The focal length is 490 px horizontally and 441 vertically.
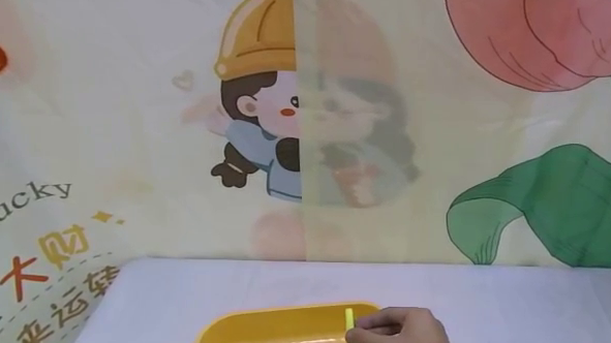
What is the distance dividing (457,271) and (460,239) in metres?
0.080

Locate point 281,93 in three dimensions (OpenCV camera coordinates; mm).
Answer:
(-27, -105, 600)

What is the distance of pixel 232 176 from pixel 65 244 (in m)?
0.272

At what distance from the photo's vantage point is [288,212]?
734 millimetres

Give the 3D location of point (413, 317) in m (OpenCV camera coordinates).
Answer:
(0.113, 0.171, 0.502)

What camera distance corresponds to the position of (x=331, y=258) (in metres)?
0.784

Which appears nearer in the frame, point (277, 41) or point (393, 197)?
point (277, 41)

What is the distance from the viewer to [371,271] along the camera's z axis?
0.785 meters

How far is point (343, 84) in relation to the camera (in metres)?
0.567

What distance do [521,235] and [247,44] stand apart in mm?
501

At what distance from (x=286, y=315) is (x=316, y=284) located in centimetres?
9.5

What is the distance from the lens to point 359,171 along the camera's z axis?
0.649 m

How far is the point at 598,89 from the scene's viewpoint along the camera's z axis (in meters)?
0.536

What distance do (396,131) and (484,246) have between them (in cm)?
28.1

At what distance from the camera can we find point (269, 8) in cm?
53.8

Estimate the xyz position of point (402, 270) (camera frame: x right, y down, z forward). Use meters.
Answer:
(0.159, 0.181, 0.784)

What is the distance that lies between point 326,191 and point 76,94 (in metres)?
0.333

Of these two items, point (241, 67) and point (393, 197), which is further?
point (393, 197)

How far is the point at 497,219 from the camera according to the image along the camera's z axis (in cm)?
69.1

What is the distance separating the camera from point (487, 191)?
654 mm
